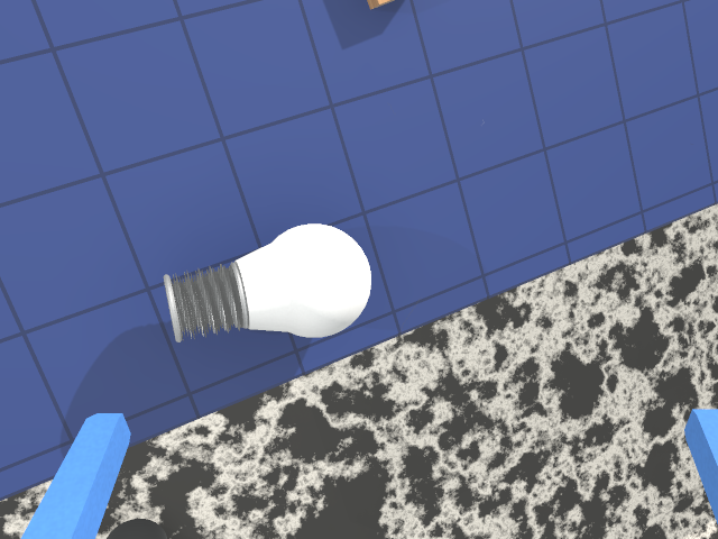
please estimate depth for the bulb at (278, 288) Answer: 25.3 cm.
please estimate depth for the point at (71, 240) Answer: 26.5 cm.
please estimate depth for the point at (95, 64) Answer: 25.9 cm.
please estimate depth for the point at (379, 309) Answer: 30.6 cm.
